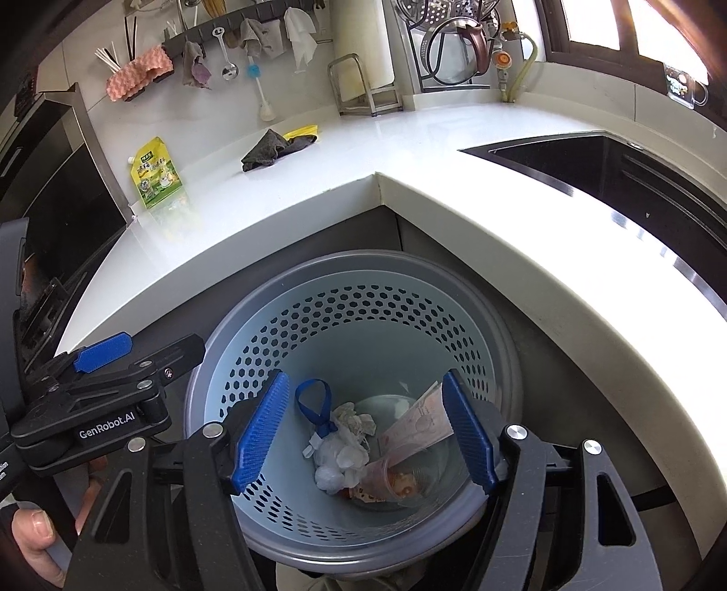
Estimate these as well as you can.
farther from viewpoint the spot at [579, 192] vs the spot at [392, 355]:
the spot at [392, 355]
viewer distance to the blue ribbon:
369 mm
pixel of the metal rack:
[363, 86]
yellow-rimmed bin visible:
0
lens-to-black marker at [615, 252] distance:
black marker not found
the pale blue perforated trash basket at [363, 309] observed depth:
311 mm
